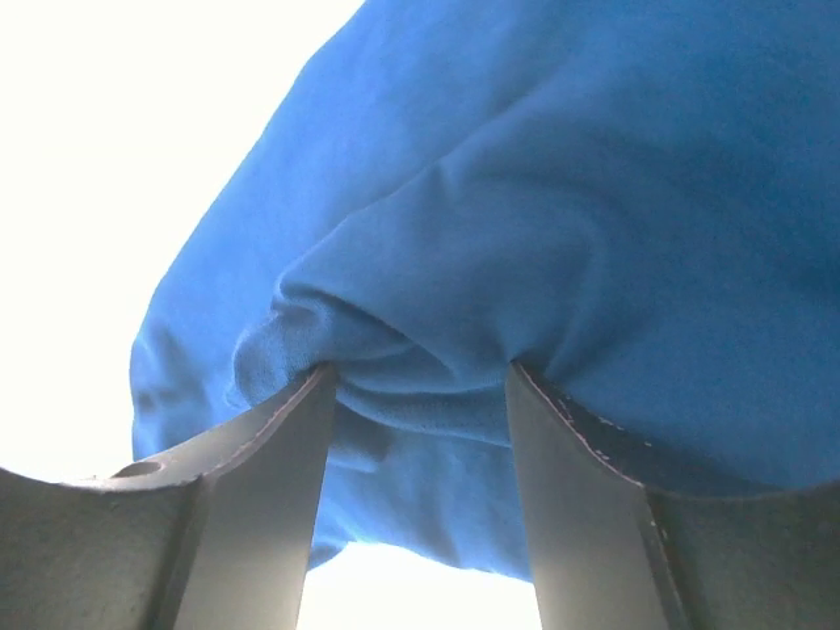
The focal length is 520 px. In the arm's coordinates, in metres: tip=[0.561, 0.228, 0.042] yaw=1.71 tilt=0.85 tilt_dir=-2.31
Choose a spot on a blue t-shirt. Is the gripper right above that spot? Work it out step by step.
Blue t-shirt: at (587, 190)
Where the gripper would land: (421, 375)
Error right in the picture: about 0.040 m
Error up in the picture: about 0.052 m
Picture right, in the arm's axes = (cos(yaw), sin(yaw)) = (cos(1.71), sin(1.71)) = (-0.139, 0.990)
Picture up, in the arm's axes = (-sin(yaw), cos(yaw)) = (-0.990, -0.139)
Move = error right * picture right + error up * picture up = 0.040 * (-0.139, 0.990) + 0.052 * (-0.990, -0.139) = (-0.057, 0.032) m
Target = tip + move = (0.561, 0.228) + (-0.057, 0.032) = (0.504, 0.260) m
Length of the move = sqrt((-0.057)^2 + 0.032^2) = 0.065 m
Lined up (within 0.02 m)? 0.065 >= 0.02, so no
